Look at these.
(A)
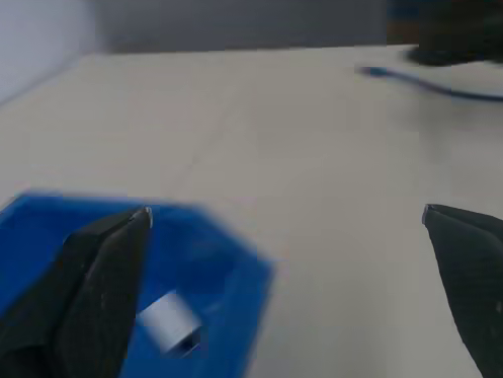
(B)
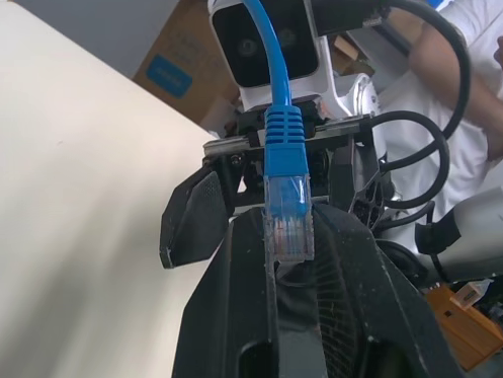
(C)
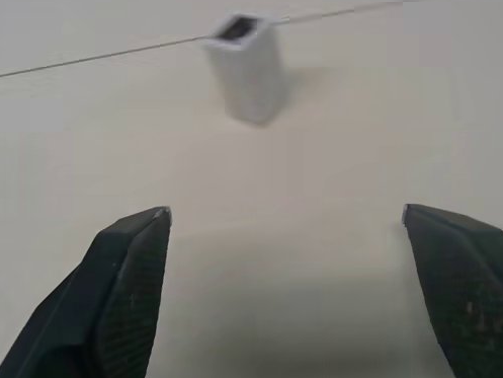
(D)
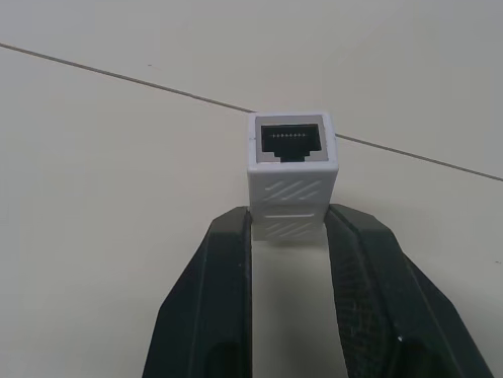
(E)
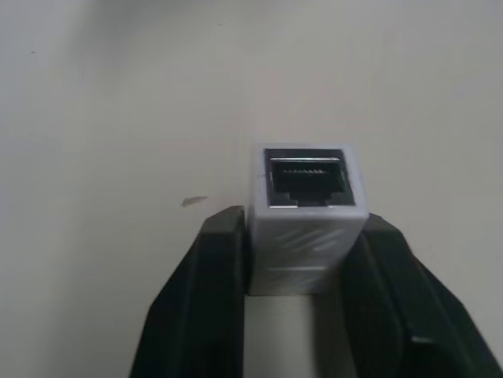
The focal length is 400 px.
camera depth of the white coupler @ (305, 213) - 0.07 metres
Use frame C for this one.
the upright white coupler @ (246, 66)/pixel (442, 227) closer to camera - Pixel (442, 227)
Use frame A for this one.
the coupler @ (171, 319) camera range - 0.24 metres
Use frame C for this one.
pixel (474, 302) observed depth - 0.07 metres
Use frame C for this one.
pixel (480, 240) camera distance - 0.07 metres
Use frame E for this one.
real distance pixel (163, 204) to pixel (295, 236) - 0.04 metres
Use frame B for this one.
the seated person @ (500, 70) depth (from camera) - 0.86 metres
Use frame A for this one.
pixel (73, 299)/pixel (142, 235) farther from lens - Pixel (142, 235)
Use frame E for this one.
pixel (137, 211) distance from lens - 0.11 metres
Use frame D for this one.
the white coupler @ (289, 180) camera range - 0.09 metres
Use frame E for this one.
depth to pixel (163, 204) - 0.11 metres
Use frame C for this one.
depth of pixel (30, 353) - 0.06 metres
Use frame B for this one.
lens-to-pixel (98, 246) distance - 0.32 metres
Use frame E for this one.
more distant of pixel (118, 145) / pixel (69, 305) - Pixel (118, 145)
